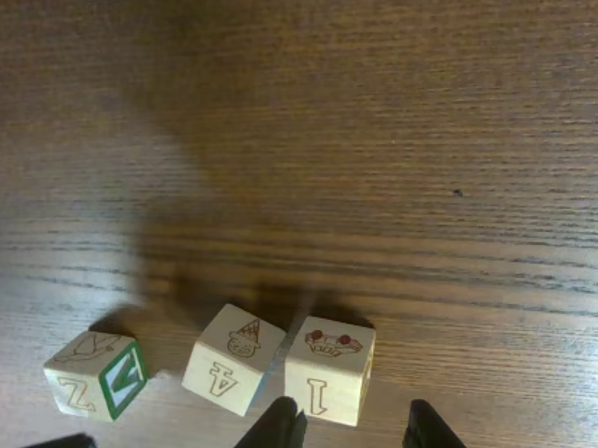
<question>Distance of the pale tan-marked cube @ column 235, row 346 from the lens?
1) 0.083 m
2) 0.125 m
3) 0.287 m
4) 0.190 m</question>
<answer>4</answer>
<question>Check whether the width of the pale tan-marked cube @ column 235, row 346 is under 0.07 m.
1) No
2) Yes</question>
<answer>2</answer>
